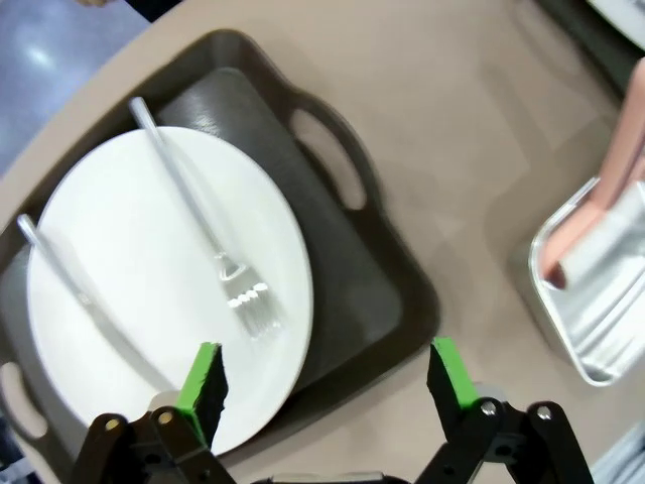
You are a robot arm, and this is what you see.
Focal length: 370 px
- distance camera to the fork at x=218, y=257: 24.3cm
- range the spot at pixel x=111, y=231 to the fork at x=218, y=257: 9.7cm
- the spot at pixel x=111, y=231 depth value: 25.5cm
